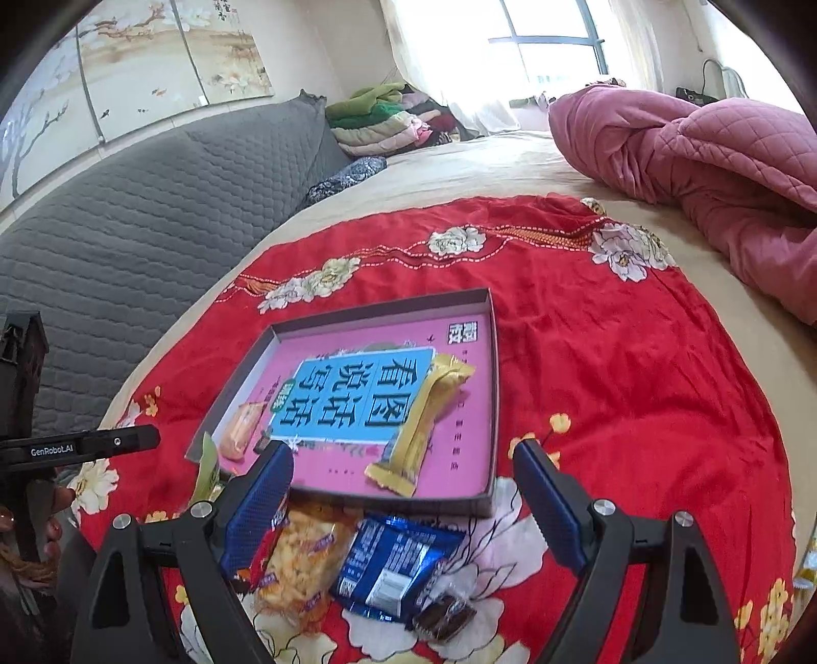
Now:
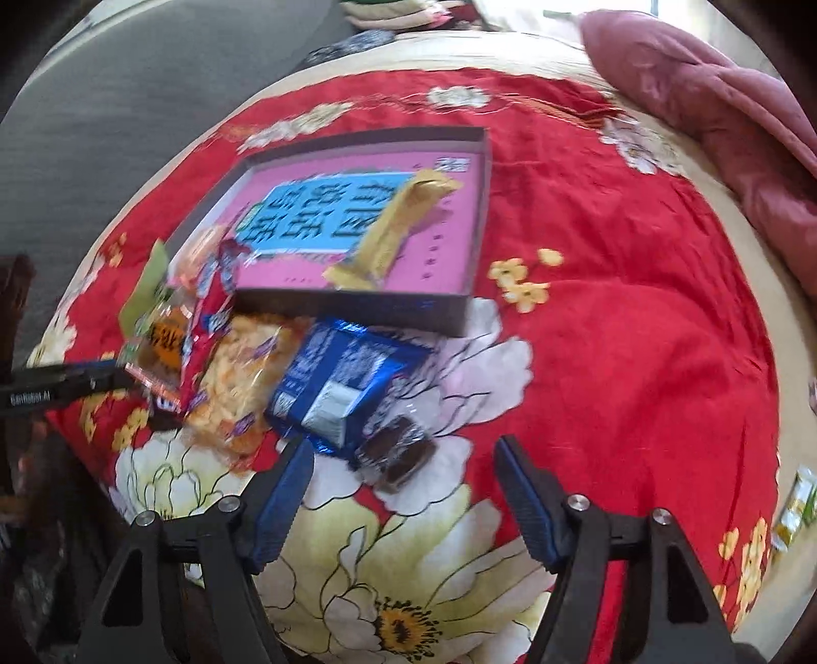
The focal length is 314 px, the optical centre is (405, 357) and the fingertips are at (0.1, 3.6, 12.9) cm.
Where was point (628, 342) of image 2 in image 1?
[636, 489]
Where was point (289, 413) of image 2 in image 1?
[353, 594]
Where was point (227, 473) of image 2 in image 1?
[299, 634]
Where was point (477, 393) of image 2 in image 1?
[505, 565]
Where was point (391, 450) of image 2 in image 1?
[440, 620]
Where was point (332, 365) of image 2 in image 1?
[385, 556]
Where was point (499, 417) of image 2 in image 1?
[524, 581]
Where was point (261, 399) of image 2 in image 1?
[325, 580]
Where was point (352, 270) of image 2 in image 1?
[389, 469]
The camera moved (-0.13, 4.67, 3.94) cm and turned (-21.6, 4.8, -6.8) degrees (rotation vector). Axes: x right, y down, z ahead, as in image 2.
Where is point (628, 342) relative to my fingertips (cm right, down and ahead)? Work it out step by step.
In image 1: (636, 489)
Lens distortion: too large to triangulate
Depth ≈ 14.5 cm
Right of the camera ≈ 12.7 cm
Down from the camera ≈ -0.8 cm
From the fingertips = (right, down, depth) - fingertips = (12.7, -0.8, 14.5) - (0.1, 3.6, 12.9) = (12.6, -4.4, 1.6) cm
Between the fingers? no
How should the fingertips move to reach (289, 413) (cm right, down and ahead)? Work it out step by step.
In image 1: (353, 594)
Lens distortion: too large to triangulate
Depth ≈ 14.8 cm
Right of the camera ≈ -5.8 cm
Down from the camera ≈ 2.8 cm
From the fingertips = (right, down, depth) - fingertips = (-5.8, 2.8, 14.8) - (0.1, 3.6, 12.9) = (-5.9, -0.8, 1.9) cm
Between the fingers? no
